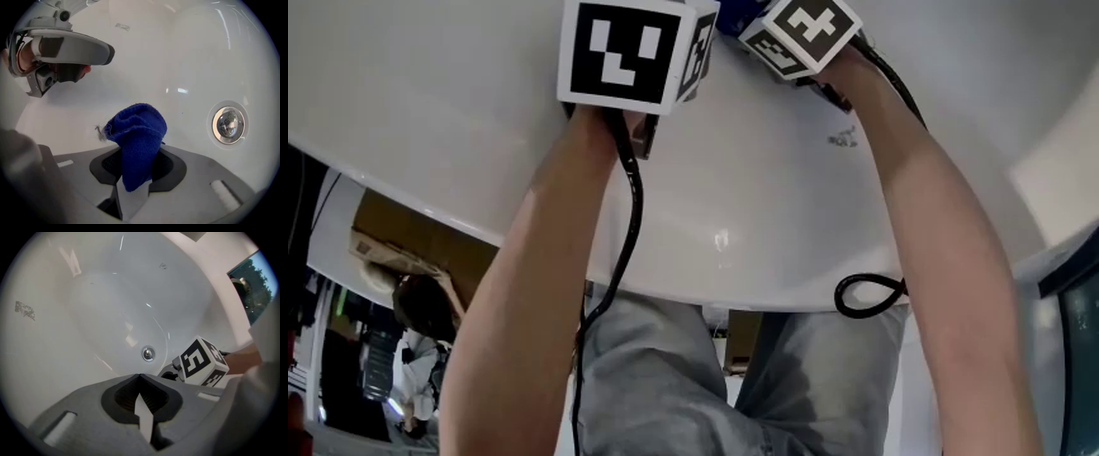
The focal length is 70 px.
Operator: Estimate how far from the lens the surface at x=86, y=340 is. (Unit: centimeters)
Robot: 24.4
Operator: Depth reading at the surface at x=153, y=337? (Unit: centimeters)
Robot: 33.0
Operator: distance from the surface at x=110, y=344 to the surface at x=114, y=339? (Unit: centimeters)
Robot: 2.9
